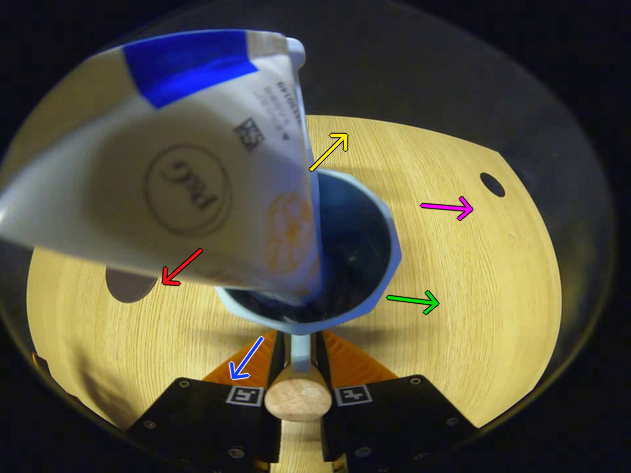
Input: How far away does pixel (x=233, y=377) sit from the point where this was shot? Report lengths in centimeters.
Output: 7.1 centimeters
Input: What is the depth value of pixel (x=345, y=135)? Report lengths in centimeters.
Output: 27.2 centimeters
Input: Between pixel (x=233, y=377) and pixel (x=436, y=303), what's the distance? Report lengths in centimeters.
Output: 16.2 centimeters
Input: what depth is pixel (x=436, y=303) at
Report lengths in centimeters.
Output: 15.1 centimeters
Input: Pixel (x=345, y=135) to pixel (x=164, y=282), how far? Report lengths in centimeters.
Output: 30.3 centimeters
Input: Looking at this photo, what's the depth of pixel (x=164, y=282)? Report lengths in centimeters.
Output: 14.8 centimeters
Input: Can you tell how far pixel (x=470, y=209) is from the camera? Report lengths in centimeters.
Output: 20.9 centimeters
